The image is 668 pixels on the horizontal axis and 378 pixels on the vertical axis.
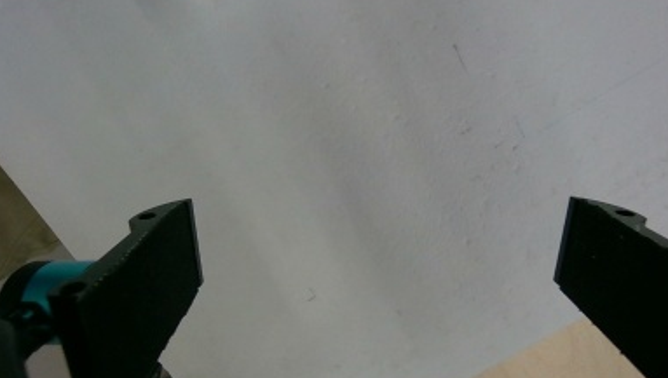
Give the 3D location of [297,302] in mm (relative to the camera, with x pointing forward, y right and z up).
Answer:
(220, -21, -66)

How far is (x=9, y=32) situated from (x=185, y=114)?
0.299ft

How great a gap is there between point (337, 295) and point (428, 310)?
5.5 centimetres

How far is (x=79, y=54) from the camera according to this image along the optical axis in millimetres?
189

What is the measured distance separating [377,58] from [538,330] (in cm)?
19.0

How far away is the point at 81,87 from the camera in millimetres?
192

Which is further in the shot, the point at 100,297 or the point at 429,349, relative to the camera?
the point at 429,349

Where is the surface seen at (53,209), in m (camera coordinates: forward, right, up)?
(0.202, -0.150, -0.011)

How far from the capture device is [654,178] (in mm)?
218

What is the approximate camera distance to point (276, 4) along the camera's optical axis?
19.0 cm

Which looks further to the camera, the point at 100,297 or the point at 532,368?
the point at 532,368

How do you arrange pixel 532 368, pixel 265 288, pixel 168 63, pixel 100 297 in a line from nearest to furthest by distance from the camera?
pixel 100 297, pixel 168 63, pixel 265 288, pixel 532 368

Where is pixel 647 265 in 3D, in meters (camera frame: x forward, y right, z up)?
(0.071, 0.059, -0.015)

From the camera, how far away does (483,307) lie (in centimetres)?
22.7

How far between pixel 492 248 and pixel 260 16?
180mm

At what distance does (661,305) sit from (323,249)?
0.529ft

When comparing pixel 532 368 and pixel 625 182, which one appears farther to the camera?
pixel 532 368

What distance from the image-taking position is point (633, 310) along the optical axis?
0.074 metres

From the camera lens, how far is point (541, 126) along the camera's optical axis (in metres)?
0.209

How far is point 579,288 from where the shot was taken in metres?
0.089

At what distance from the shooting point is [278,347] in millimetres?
224

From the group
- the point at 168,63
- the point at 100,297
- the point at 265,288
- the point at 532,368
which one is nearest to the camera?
the point at 100,297

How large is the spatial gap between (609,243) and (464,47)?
0.481ft
